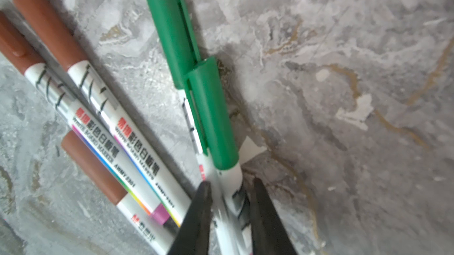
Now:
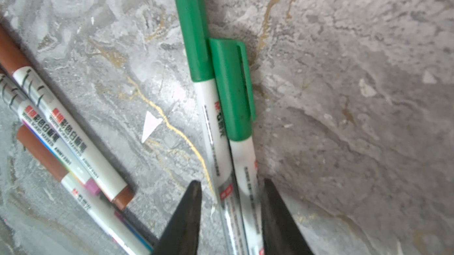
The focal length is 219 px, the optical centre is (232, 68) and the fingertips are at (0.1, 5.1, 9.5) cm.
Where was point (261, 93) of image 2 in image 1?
[414, 138]
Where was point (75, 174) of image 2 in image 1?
[140, 199]
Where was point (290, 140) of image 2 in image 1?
[438, 194]
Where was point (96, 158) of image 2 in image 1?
[168, 182]
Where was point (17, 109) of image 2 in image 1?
[66, 112]
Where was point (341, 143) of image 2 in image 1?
out of view
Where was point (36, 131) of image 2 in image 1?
[90, 141]
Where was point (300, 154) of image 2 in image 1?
[446, 211]
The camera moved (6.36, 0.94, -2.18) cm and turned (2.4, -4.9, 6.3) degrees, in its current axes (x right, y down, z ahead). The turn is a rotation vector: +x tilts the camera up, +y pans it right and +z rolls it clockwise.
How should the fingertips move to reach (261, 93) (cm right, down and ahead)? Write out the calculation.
In image 1: (414, 138)
Lens distortion: small
With the camera's turn undone = (414, 138) rotated by (-2.4, 4.9, -6.3) degrees = (459, 131)
Shift in x = 459 − 261 = 198 px
Pixels from centre = 459 − 232 = 227 px
Depth = (focal length × move right − pixels from centre × move ahead) / shift = (219 × 6.36 − 227 × (-2.18)) / 198 = (1392.84 − (-494.86)) / 198 = 1887.7 / 198 = 9.5 cm
Right of the camera = (x − centre x) × depth / focal length = (261 − 232) × 9.5 / 219 = 1.3 cm
Down from the camera = (y − centre y) × depth / focal length = (93 − 68) × 9.5 / 219 = 1.1 cm
Offset = (right, down, depth) − fingertips = (1.3, 1.1, 9.5) − (0.1, 5.1, 9.5) = (1.2, -4.0, 0.0) cm
Between the fingers? no
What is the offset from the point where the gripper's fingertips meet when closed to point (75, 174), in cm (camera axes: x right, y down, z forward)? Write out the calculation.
In image 1: (140, 199)
Lens distortion: small
With the camera's turn undone = (140, 199) rotated by (-2.4, 4.9, -6.3) degrees = (174, 216)
Shift in x = 174 − 75 = 99 px
Pixels from centre = 174 − 232 = -58 px
Depth = (focal length × move right − pixels from centre × move ahead) / shift = (219 × 6.36 − (-58) × (-2.18)) / 99 = (1392.84 − 126.44) / 99 = 1266.4 / 99 = 12.8 cm
Right of the camera ≈ -9.2 cm
Down from the camera ≈ 5.8 cm
Offset = (right, down, depth) − fingertips = (-9.2, 5.8, 12.8) − (0.1, 5.1, 9.5) = (-9.3, 0.7, 3.3) cm
Between the fingers? no
